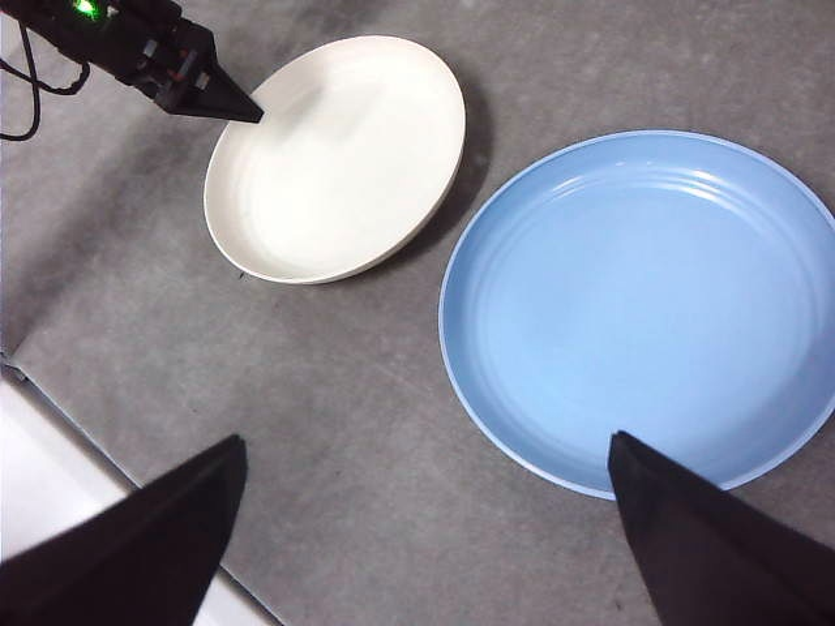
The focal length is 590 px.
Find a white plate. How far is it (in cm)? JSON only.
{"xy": [317, 189], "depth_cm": 42.8}
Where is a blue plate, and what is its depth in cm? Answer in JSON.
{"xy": [639, 287], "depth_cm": 32.0}
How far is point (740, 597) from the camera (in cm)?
8.0
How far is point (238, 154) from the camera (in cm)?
45.4
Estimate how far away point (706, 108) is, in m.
0.35
